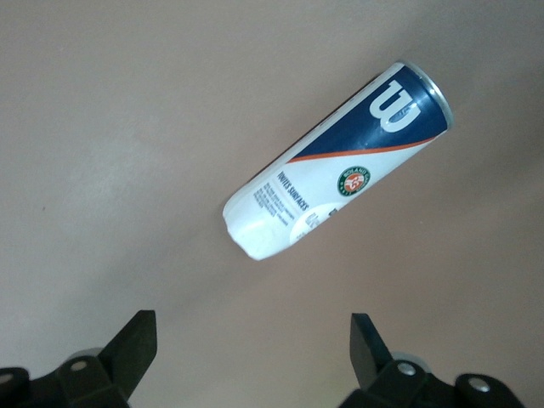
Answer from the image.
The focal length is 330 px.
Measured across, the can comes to 7.0 cm.
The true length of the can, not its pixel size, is 21.0 cm.
